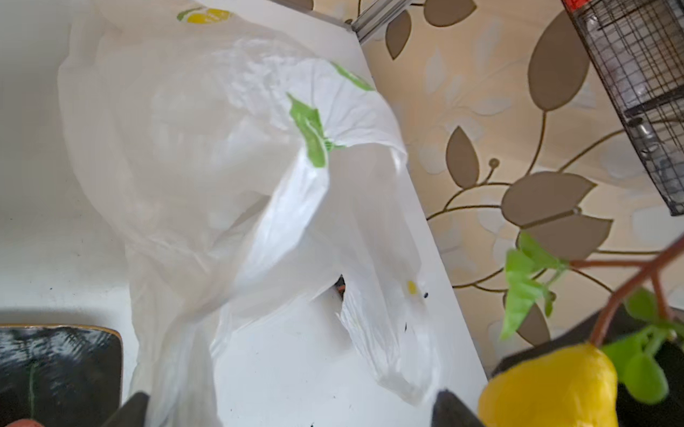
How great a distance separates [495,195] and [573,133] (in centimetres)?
14.6

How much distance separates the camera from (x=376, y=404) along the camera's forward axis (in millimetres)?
451

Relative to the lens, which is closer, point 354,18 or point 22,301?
point 22,301

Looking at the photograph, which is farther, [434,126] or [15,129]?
[434,126]

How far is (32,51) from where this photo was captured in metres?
0.274

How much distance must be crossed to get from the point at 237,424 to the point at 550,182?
58.8 centimetres

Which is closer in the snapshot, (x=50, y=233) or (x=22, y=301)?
(x=22, y=301)

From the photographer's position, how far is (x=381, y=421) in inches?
17.60

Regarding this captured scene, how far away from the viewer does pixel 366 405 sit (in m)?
0.437

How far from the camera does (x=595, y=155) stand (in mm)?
606

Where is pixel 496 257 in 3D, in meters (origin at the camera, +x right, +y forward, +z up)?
(0.279, 0.711, -0.076)

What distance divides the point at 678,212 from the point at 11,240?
2.064 feet

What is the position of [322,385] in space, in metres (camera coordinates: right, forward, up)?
(-0.023, 0.396, -0.175)

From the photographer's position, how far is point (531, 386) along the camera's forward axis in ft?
0.544

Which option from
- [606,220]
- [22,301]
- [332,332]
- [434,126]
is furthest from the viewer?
[434,126]

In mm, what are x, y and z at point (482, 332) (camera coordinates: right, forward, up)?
(265, 743, -215)

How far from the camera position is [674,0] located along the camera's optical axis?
50.5cm

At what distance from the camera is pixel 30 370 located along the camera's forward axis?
207 millimetres

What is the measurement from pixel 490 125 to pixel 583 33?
0.656ft

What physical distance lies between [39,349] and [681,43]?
74.1 cm

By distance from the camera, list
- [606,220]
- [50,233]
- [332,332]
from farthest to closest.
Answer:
[606,220]
[332,332]
[50,233]

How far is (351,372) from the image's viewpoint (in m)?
0.434

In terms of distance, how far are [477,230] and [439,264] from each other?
0.359ft
